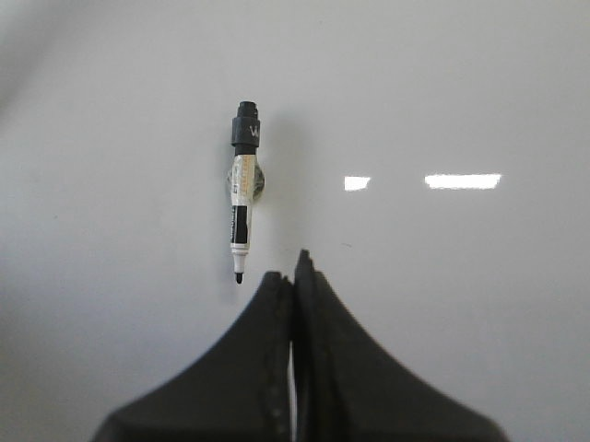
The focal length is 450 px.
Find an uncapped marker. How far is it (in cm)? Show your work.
Pixel: (243, 189)
Opposite edges: (234, 272), (248, 101)
Span in pixels = sqrt((248 - 234)^2 + (272 - 101)^2) = 172 px
True span ≈ 13.0 cm
Depth = focal length * true span / span in pixels = 450 * 13.0 / 172 = 34.0 cm
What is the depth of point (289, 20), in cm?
37.7
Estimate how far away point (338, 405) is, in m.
0.07
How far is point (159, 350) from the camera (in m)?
0.36
